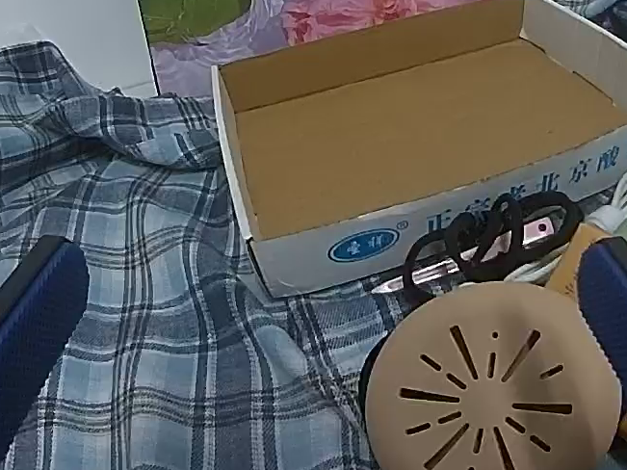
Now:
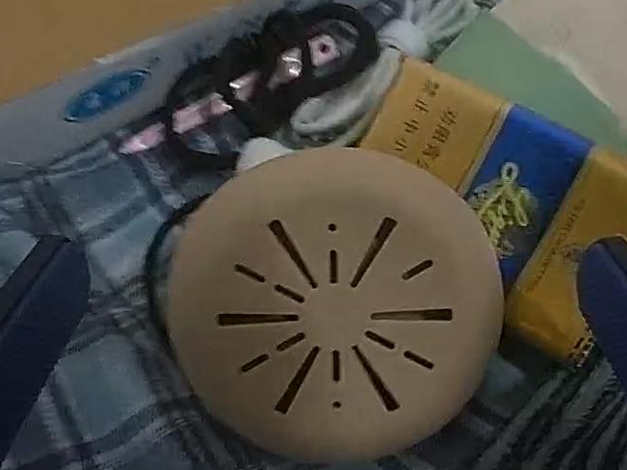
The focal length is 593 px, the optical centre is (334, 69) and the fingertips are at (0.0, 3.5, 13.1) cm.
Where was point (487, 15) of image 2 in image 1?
out of view
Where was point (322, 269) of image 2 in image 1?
[483, 366]
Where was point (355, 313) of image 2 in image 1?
[501, 402]
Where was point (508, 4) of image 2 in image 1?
out of view
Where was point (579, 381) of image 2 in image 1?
out of view
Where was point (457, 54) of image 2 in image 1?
out of view
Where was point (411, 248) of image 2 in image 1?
[549, 355]
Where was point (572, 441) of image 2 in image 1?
out of view
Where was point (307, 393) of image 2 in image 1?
[451, 458]
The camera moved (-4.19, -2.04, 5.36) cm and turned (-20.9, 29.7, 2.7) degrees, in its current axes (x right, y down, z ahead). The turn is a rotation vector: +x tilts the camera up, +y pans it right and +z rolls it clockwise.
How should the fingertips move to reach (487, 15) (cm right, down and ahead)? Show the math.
Match in image 1: out of view, so can't triangulate
Estimated depth: about 18.5 cm
Right of the camera = (x - centre x) * depth / focal length = (487 - 334) * 18.5 / 593 = 4.8 cm
Down from the camera = (y - centre y) * depth / focal length = (15 - 69) * 18.5 / 593 = -1.7 cm
From the fingertips = (right, down, depth) - fingertips = (4.8, -1.7, 18.5) - (0.0, 3.5, 13.1) = (4.8, -5.2, 5.4) cm
Between the fingers? no
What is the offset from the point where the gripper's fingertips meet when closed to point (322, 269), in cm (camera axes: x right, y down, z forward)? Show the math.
Match in image 1: (483, 366)
Lens distortion: too large to triangulate
Estimated depth: about 13.1 cm
Right of the camera: about -0.3 cm
Down from the camera: about 4.6 cm
From the fingertips = (right, down, depth) - fingertips = (-0.3, 4.6, 13.1) - (0.0, 3.5, 13.1) = (-0.3, 1.1, 0.0) cm
Between the fingers? maybe
